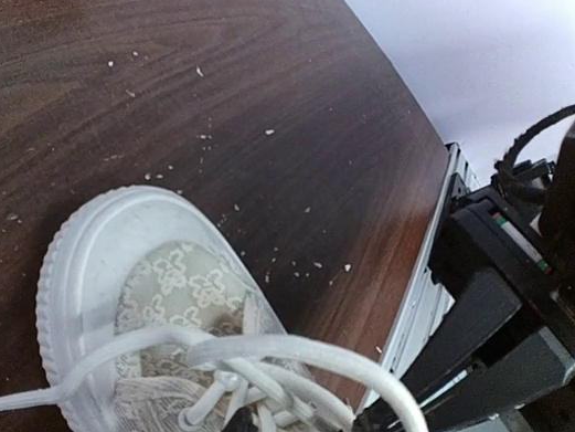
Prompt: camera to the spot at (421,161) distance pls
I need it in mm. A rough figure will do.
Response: 462 millimetres.

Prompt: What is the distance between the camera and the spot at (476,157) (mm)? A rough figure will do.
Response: 629 millimetres.

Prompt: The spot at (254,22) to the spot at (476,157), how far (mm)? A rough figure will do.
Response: 498 millimetres.

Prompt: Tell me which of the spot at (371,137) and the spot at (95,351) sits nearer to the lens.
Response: The spot at (95,351).

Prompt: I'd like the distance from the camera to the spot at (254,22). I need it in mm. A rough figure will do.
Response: 320 millimetres.

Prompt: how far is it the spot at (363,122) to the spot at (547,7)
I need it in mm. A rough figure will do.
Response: 397 millimetres.

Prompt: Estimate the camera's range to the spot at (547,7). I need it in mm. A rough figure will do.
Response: 421 millimetres.

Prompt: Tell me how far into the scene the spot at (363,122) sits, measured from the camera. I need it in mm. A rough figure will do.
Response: 388 millimetres.

